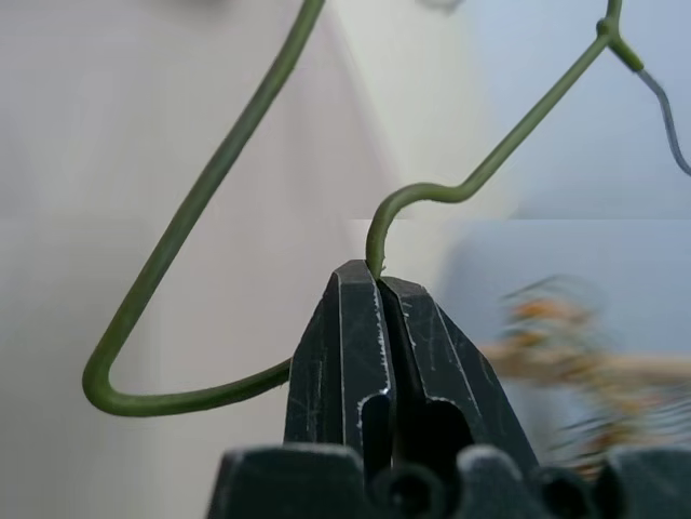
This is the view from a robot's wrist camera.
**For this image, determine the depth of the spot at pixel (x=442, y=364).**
6.5cm.

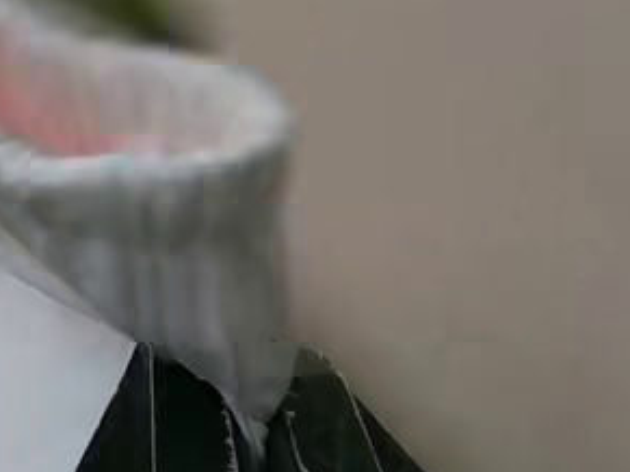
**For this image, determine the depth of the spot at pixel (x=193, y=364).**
7.1cm.

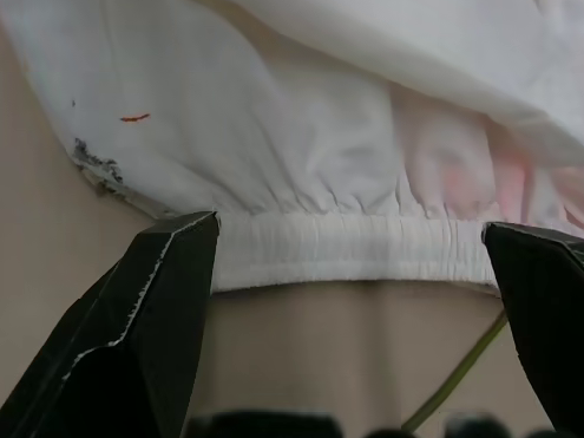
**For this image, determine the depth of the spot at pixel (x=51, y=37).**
13.1cm.

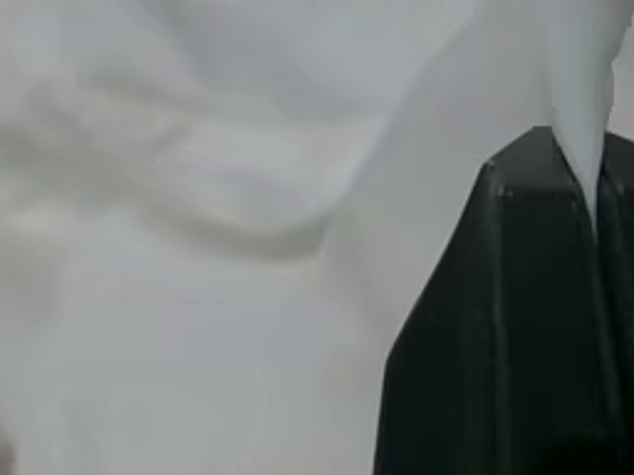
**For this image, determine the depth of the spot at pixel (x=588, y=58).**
8.6cm.

